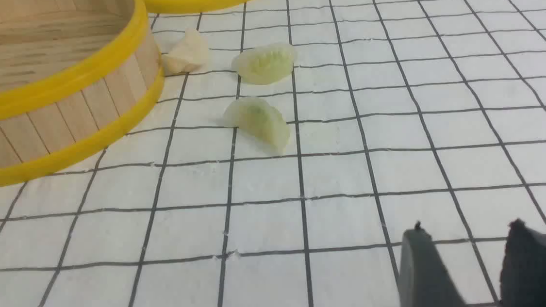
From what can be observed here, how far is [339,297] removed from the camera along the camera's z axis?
0.766 feet

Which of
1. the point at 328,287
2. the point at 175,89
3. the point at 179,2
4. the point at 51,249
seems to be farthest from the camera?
the point at 179,2

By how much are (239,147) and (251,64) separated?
9.2 centimetres

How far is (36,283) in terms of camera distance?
257 mm

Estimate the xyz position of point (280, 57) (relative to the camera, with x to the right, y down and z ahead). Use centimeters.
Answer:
(0.7, -8.4, 38.4)

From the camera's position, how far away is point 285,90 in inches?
14.87

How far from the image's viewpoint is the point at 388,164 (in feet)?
0.99

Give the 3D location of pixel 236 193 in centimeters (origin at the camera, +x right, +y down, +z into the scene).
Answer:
(-2.4, 2.7, 29.5)

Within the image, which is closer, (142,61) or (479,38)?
(142,61)

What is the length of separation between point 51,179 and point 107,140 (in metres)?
0.05

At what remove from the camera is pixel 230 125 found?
349 millimetres

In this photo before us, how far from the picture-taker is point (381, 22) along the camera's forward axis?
45.9 cm

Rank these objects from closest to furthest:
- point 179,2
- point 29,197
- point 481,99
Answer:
point 29,197
point 481,99
point 179,2

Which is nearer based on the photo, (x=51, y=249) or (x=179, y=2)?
(x=51, y=249)

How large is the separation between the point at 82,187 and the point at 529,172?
0.993ft

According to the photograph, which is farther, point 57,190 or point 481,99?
point 481,99

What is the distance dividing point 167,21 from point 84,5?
0.08m

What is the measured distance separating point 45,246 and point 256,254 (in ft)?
0.43

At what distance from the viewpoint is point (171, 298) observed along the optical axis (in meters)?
0.24

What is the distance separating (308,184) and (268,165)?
34mm

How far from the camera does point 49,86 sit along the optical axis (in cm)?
29.3

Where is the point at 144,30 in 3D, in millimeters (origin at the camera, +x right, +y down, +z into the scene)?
(-103, -99, 360)

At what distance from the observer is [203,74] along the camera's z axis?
0.41 meters
